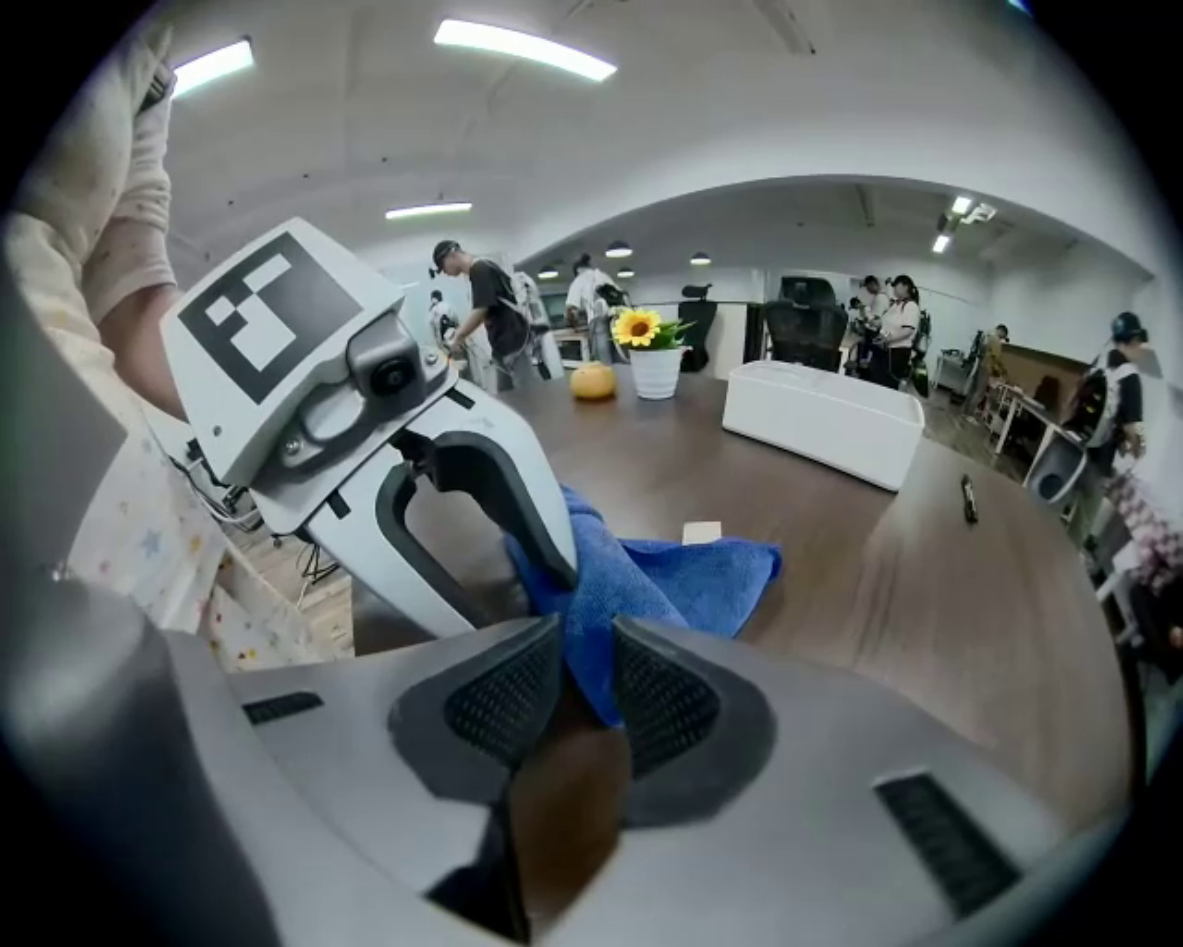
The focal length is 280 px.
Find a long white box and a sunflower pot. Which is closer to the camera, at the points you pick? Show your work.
Long white box: at (766, 396), depth ~ 32.5 cm
Sunflower pot: at (655, 370), depth ~ 50.4 cm
Depths: 32.5 < 50.4
Closer to the camera: long white box
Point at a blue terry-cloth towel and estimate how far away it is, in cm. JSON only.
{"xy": [708, 590], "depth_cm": 15.7}
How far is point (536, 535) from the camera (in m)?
0.125
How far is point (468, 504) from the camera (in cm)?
29.2
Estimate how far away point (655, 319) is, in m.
0.464
